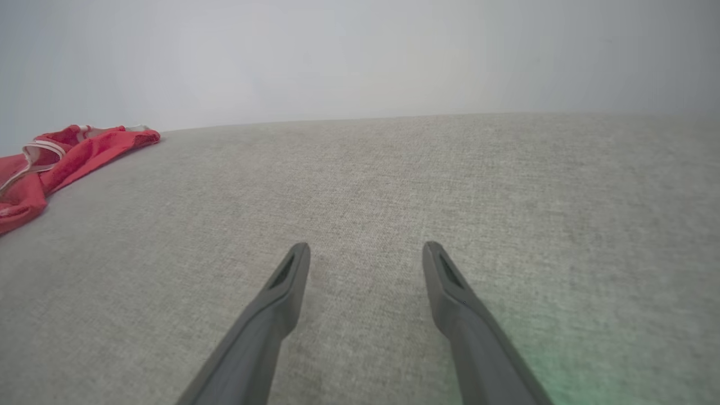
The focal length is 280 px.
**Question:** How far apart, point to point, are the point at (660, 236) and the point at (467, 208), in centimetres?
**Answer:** Approx. 7.9cm

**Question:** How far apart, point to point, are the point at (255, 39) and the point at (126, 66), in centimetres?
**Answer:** Approx. 34.1cm

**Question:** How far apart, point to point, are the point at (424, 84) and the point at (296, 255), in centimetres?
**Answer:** Approx. 36.5cm

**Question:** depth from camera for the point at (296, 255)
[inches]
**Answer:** Approx. 3.9in

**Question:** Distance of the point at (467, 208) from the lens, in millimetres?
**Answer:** Approx. 146mm

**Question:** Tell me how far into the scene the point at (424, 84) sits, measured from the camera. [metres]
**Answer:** Approx. 0.390m

